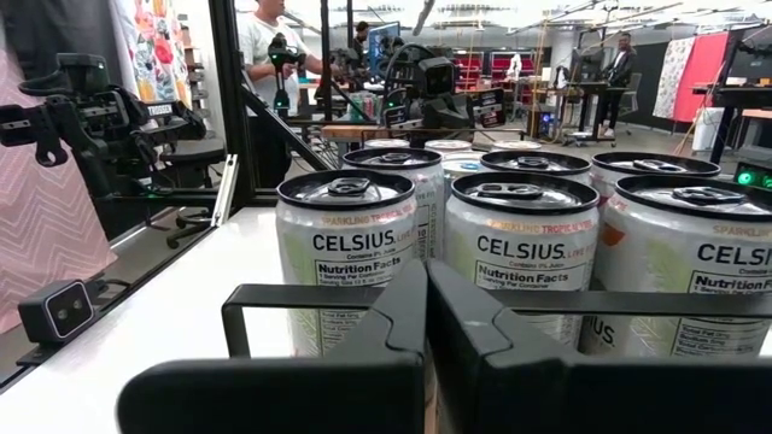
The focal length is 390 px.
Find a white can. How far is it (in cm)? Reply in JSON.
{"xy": [521, 216], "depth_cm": 13.3}
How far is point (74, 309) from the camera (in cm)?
39.9
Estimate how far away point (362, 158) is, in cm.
22.1
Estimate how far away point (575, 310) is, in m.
0.115
